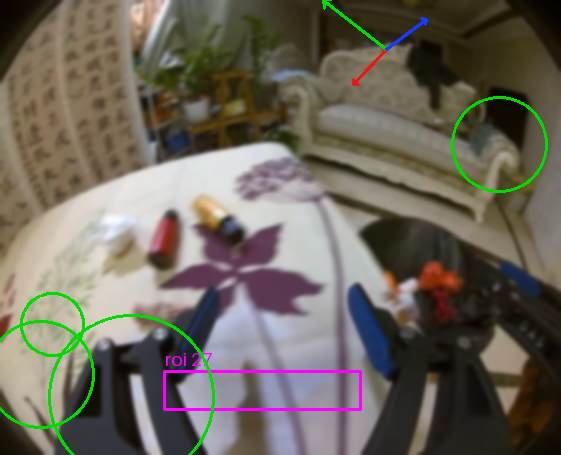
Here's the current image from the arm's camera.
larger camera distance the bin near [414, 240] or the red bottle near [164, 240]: The bin
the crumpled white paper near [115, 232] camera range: 6.6 inches
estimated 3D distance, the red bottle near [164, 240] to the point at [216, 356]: 4.5 inches
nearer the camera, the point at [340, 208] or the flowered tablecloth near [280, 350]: The flowered tablecloth near [280, 350]
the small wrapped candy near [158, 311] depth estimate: 5.2 inches
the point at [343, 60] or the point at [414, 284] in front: The point at [414, 284]
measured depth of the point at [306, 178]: 11.1 inches
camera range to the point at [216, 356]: 4.9 inches
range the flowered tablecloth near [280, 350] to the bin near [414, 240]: 12.8 inches
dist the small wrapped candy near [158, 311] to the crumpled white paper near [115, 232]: 4.0 inches
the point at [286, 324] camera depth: 5.6 inches
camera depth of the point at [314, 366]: 4.7 inches
